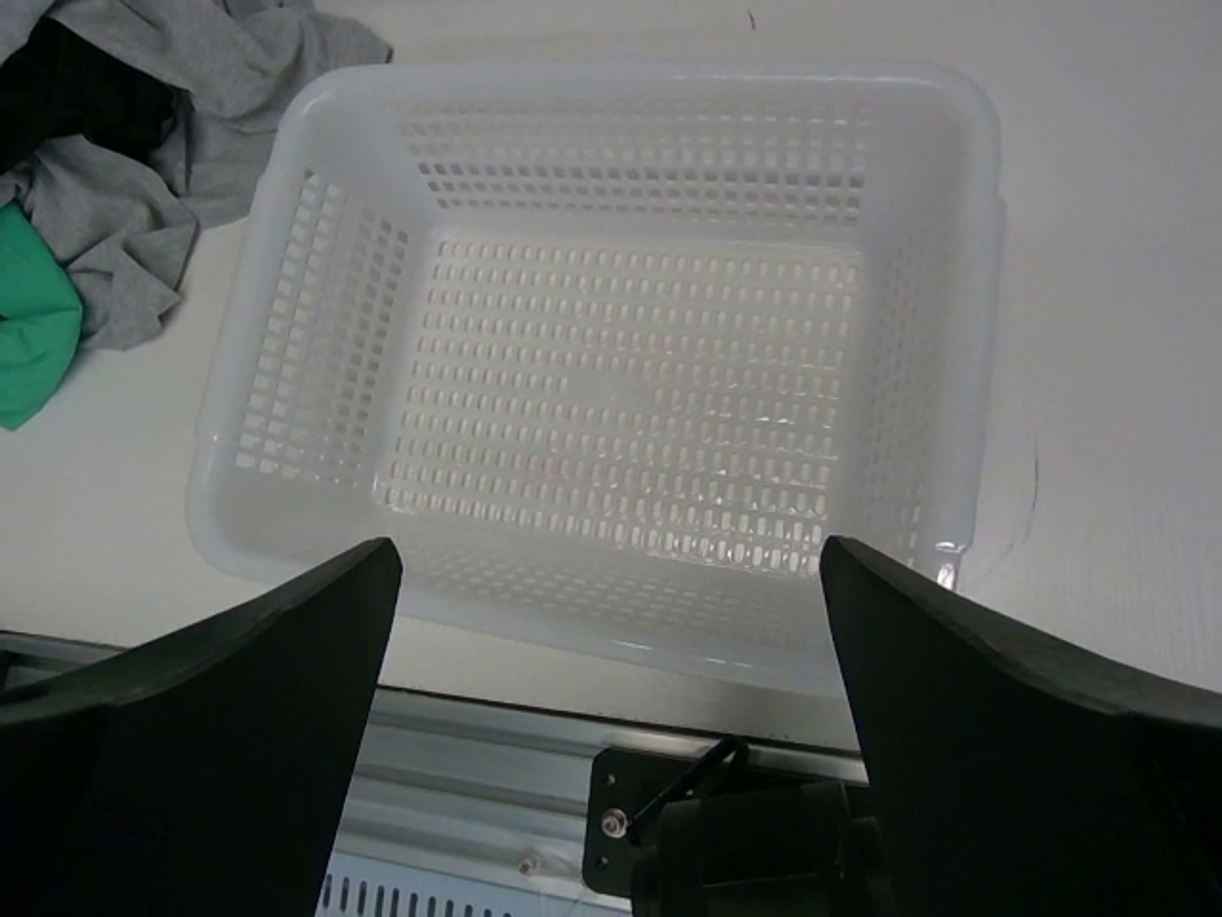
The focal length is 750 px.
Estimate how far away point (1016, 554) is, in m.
0.364
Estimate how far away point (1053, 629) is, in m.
0.354
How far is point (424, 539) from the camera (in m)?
0.427
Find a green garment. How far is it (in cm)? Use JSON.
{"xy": [41, 304], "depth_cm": 49.5}
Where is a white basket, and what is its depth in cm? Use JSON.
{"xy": [604, 335], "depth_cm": 43.7}
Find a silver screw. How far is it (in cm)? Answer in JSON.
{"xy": [613, 820], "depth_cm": 37.9}
